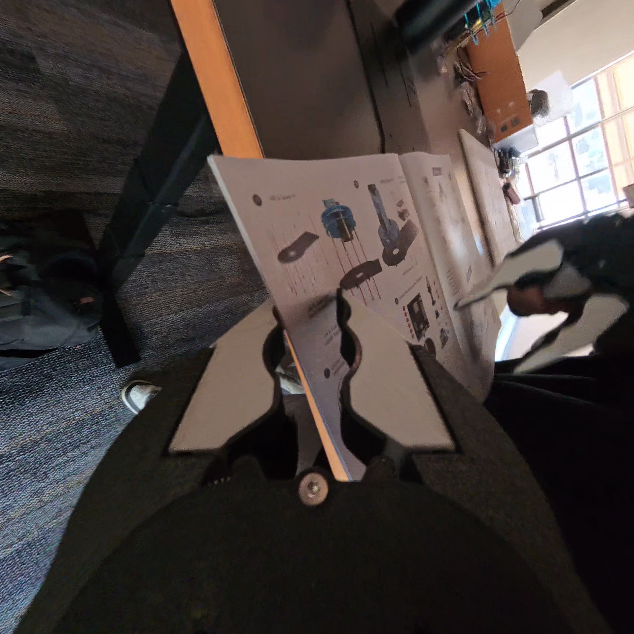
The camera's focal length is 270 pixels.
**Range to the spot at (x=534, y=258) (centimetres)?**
approx. 23.8cm

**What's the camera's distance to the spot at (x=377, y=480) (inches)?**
approx. 2.2in

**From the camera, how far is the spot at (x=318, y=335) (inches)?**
approx. 5.4in

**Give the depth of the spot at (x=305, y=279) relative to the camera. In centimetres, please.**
approx. 13.7cm

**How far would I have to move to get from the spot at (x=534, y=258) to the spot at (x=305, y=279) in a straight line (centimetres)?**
approx. 22.7cm

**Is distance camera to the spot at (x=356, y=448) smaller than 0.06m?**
no

